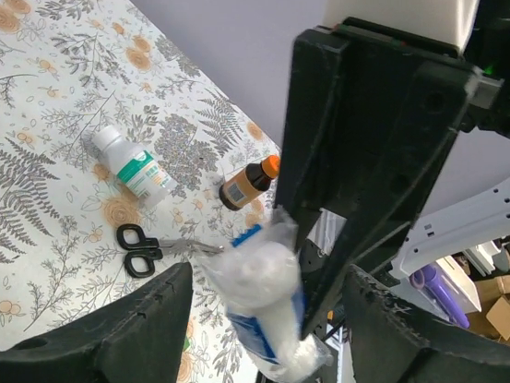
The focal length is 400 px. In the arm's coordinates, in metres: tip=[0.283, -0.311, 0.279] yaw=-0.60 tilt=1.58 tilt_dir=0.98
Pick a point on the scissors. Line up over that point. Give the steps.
Scissors: pixel (145, 250)
Spot straight below the gripper: (264, 272)
Offset right in the picture ≈ 0.055 m (measured in the arm's xy plane; from this camera angle, the point appears left of the landing spot)
Offset up in the picture ≈ 0.182 m
Picture right, in the arm's axes = (cos(yaw), sin(yaw)) = (cos(-0.60), sin(-0.60)) = (0.825, -0.565)
Picture up, in the arm's axes = (-sin(yaw), cos(yaw)) = (0.565, 0.825)
Move = offset right × picture right + offset up × picture up = 0.055 × (0.825, -0.565) + 0.182 × (0.565, 0.825) = (0.148, 0.119) m
Target = tip + move = (0.283, -0.311) + (0.148, 0.119) = (0.431, -0.192) m
Length of the move = √(0.148² + 0.119²) = 0.190 m
Already lined up (within 0.02 m)? 0.190 ≥ 0.02, so no
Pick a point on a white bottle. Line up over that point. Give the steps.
White bottle: pixel (131, 162)
Spot straight below the gripper: (264, 272)
Offset right in the picture ≈ -0.001 m
Offset up in the picture ≈ 0.253 m
Picture right, in the arm's axes = (cos(yaw), sin(yaw)) = (cos(-0.60), sin(-0.60)) = (0.825, -0.565)
Picture up, in the arm's axes = (-sin(yaw), cos(yaw)) = (0.565, 0.825)
Move = offset right × picture right + offset up × picture up = -0.001 × (0.825, -0.565) + 0.253 × (0.565, 0.825) = (0.142, 0.209) m
Target = tip + move = (0.283, -0.311) + (0.142, 0.209) = (0.425, -0.102) m
Length of the move = √(0.142² + 0.209²) = 0.253 m
Already lined up (within 0.02 m)? 0.253 ≥ 0.02, so no
